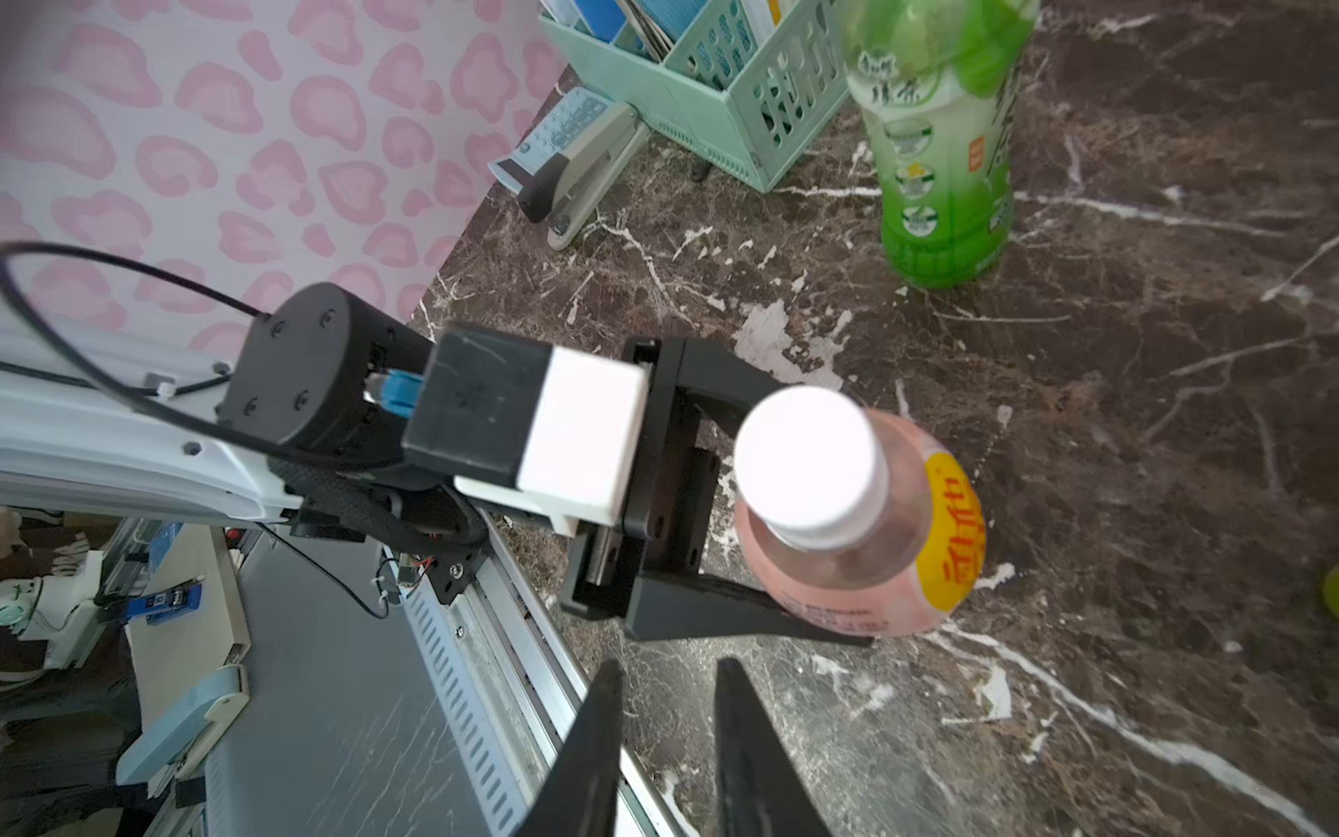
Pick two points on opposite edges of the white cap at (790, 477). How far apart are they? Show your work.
True span: about 2.9 cm
Endpoints: (744, 498), (877, 440)
Apparent span = sqrt((877 - 744)^2 + (498 - 440)^2) = 145 px
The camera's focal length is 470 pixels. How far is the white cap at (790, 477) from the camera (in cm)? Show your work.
Distance from the camera = focal length * true span / apparent span = 470 * 2.9 / 145 = 9.4 cm
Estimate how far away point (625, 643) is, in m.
0.343
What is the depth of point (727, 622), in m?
0.149
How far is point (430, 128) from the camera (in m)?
0.601
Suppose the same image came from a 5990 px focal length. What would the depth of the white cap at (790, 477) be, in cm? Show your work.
Distance from the camera = focal length * true span / apparent span = 5990 * 2.9 / 145 = 119.8 cm
